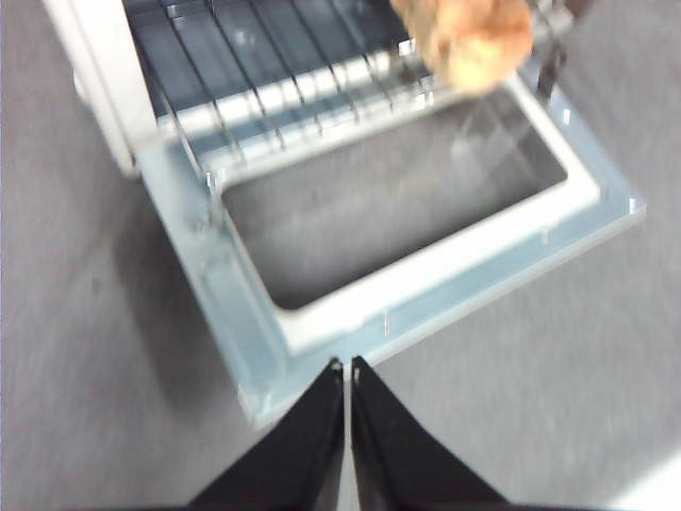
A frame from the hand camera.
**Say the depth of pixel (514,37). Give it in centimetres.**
25.7 centimetres

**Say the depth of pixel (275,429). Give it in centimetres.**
8.5 centimetres

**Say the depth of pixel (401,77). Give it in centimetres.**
33.6 centimetres

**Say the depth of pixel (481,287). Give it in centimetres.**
28.7 centimetres

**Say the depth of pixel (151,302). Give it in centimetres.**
29.2 centimetres

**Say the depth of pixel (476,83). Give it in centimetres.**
27.3 centimetres

